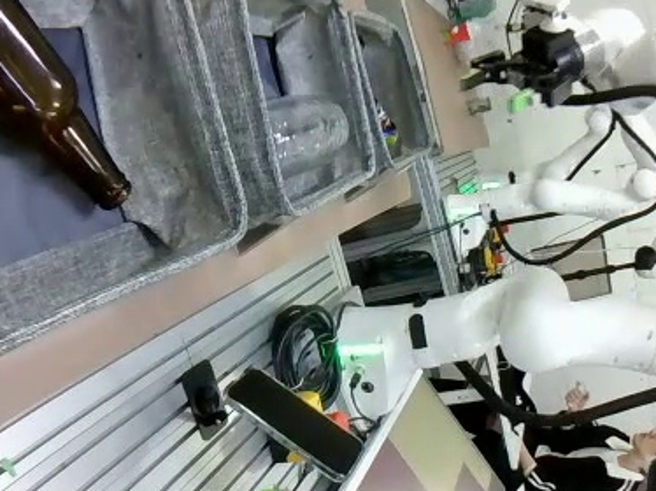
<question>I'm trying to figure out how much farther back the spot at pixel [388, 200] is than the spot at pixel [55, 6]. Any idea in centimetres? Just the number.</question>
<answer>65.4</answer>
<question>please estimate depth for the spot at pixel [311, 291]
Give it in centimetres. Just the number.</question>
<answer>103.4</answer>
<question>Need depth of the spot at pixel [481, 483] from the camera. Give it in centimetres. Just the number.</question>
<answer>124.6</answer>
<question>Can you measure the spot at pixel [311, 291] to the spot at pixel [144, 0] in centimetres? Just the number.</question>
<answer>66.1</answer>
